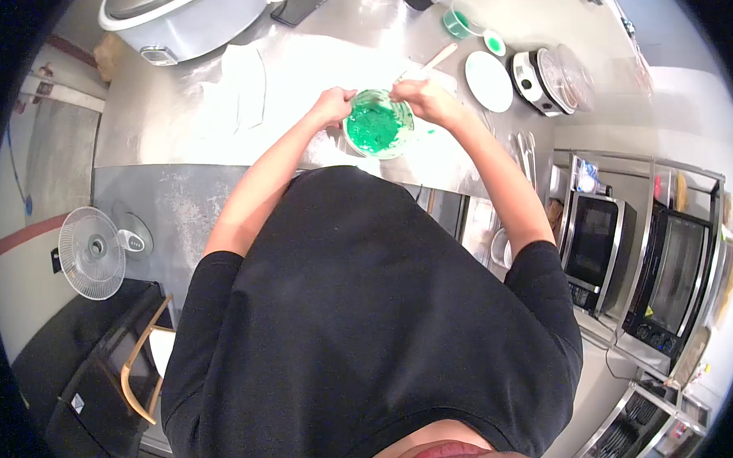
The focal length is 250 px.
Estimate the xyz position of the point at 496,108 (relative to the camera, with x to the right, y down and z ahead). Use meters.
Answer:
(0.390, -0.371, 0.625)

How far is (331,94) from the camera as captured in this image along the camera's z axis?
37.9 centimetres

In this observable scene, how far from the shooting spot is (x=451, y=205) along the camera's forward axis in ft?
5.228

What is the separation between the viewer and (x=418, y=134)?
0.579 metres

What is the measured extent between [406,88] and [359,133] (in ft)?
0.690

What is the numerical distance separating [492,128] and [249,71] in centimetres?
67.3

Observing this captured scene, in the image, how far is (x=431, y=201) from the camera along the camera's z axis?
116.0 cm

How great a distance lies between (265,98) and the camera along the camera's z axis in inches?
17.93

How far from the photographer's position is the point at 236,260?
23.7cm

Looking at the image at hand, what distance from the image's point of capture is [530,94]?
0.642 metres

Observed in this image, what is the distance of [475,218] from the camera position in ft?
4.308

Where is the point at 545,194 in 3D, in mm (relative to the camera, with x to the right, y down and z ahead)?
(752, -158, 857)

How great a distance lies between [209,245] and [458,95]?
697mm

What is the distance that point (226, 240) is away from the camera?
259 mm

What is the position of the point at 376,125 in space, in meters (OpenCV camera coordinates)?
(0.021, -0.231, 0.524)
